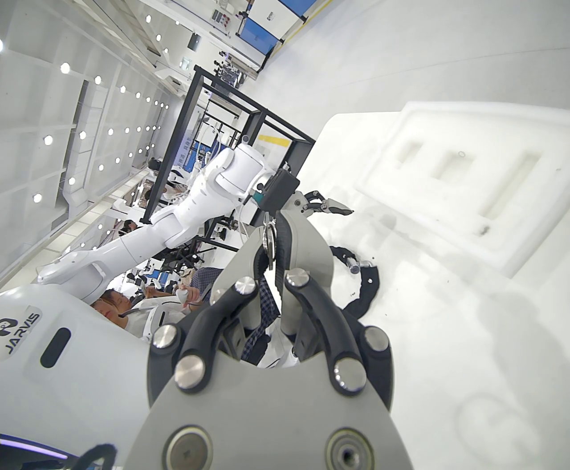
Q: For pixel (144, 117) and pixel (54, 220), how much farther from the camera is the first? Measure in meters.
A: roughly 1.22 meters
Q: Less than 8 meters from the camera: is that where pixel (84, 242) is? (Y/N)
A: Y
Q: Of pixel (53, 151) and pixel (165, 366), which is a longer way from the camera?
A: pixel (53, 151)
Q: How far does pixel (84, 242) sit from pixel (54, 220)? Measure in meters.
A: roughly 0.77 meters
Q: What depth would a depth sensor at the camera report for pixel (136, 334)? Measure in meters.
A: roughly 0.86 meters
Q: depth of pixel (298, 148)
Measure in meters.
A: roughly 1.33 meters
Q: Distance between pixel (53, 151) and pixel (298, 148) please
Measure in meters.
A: roughly 4.51 meters
